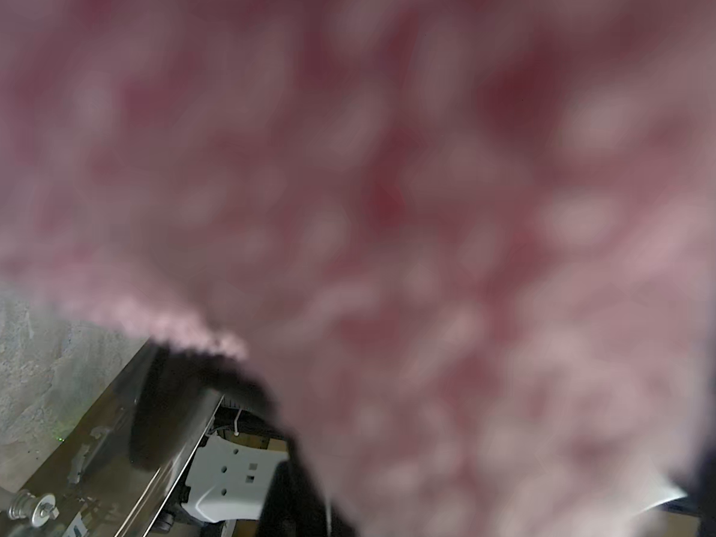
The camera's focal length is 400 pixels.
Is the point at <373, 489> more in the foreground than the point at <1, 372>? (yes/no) yes
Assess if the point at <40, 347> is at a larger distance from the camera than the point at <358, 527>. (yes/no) yes
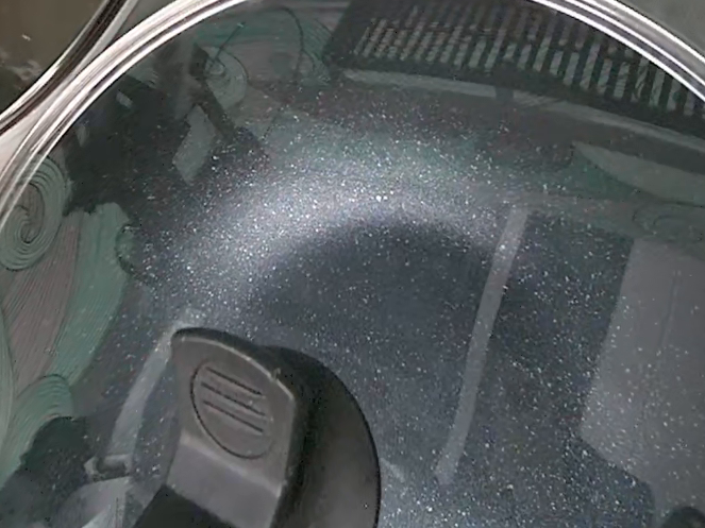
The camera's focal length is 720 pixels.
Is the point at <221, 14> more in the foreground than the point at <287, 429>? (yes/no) no
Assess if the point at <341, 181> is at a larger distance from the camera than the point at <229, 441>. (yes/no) yes
